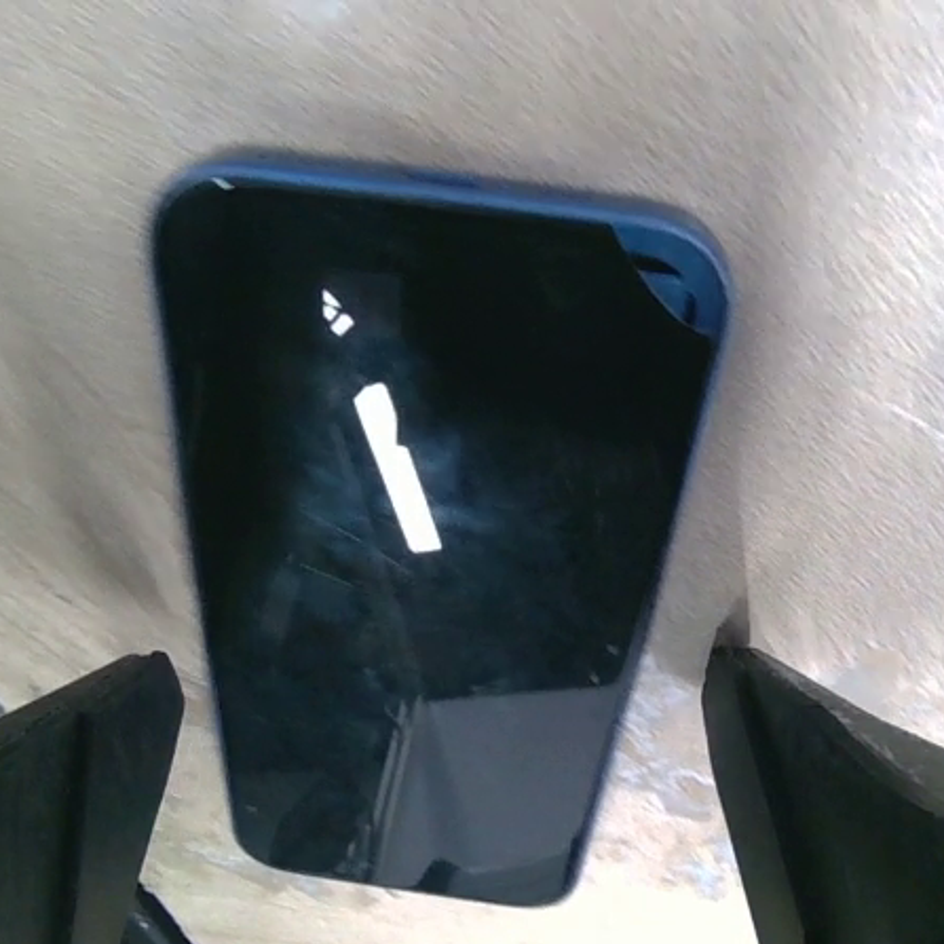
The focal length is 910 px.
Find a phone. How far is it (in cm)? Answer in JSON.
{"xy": [442, 332], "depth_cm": 11.4}
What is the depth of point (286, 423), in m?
0.127
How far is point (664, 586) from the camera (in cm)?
14.2
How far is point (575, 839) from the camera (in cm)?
18.0
